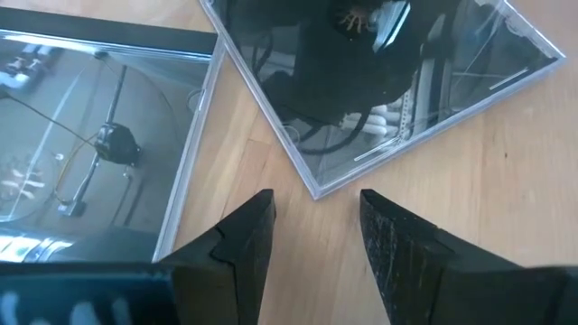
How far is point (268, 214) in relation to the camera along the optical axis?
0.315 feet

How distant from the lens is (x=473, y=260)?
0.060m

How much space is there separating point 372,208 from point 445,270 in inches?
1.47

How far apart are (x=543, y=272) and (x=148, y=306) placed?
0.052 metres

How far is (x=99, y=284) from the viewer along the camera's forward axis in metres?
0.034

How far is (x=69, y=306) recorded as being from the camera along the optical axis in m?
0.036

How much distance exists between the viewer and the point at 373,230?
0.095 metres

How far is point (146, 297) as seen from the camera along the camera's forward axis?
0.035 meters

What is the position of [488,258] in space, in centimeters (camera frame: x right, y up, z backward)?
(4.2, -2.0, -6.2)

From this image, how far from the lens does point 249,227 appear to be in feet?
0.255

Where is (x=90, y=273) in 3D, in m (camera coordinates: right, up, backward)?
(-0.024, -0.013, -0.035)

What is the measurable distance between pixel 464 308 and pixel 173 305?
0.050 metres

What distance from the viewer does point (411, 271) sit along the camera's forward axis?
72mm

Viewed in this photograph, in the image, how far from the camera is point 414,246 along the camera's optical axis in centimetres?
7.0

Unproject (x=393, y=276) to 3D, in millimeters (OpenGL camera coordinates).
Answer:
(29, -32, -82)
